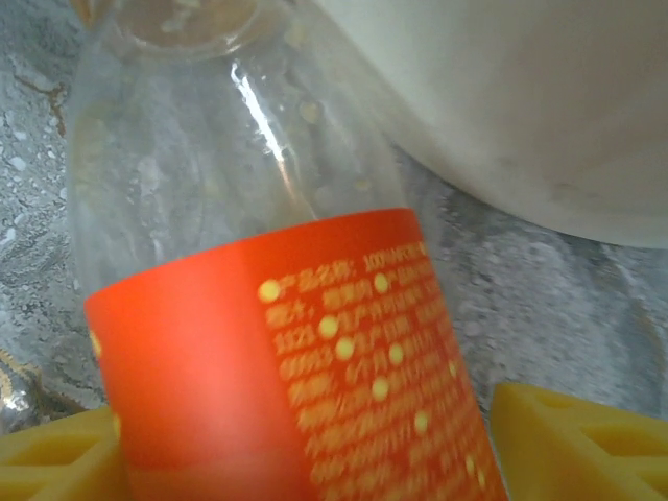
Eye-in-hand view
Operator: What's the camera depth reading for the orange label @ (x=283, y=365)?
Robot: roughly 57mm
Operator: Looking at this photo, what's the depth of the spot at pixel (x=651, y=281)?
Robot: roughly 107mm
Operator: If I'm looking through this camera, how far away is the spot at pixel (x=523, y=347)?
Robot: roughly 105mm
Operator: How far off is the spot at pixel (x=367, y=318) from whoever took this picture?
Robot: roughly 62mm
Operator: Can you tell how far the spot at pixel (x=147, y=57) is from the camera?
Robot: roughly 109mm
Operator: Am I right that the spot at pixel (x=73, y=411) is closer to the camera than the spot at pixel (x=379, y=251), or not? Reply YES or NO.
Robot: NO
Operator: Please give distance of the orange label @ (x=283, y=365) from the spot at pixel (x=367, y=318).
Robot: roughly 14mm
